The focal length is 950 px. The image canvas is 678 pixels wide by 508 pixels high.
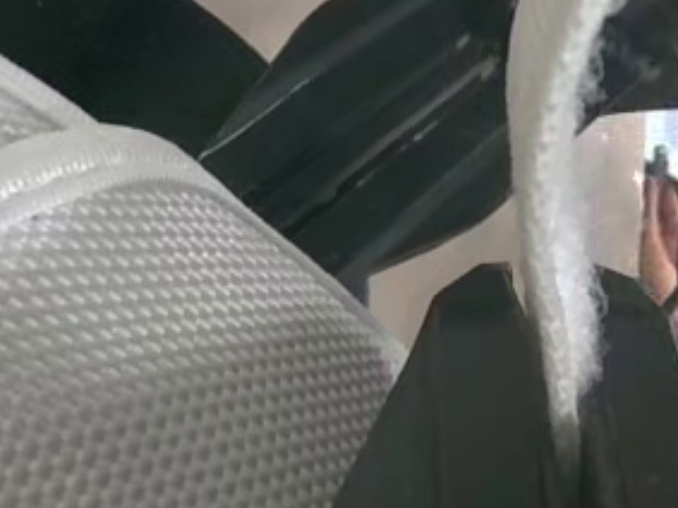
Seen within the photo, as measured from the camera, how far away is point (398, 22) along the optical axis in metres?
0.112

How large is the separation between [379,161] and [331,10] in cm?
2.1

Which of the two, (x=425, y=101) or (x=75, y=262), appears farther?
(x=425, y=101)

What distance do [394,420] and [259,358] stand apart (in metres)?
0.020

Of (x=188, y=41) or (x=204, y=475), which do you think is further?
(x=188, y=41)

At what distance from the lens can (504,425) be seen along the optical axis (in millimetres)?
64

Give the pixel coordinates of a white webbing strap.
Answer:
(568, 89)

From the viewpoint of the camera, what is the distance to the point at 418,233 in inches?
4.48

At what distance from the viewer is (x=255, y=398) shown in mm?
82

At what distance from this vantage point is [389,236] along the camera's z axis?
0.110m

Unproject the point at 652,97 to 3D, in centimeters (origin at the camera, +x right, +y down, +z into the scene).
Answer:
(4.3, -2.2, 12.7)

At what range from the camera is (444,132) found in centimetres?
11.1

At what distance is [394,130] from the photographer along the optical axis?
109 mm

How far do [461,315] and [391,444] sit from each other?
17 mm

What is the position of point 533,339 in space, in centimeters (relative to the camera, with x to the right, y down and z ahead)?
(1.5, 0.7, 7.2)

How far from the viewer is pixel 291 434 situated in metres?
0.082

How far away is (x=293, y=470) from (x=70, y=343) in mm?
21

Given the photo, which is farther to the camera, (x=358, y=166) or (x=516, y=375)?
(x=358, y=166)
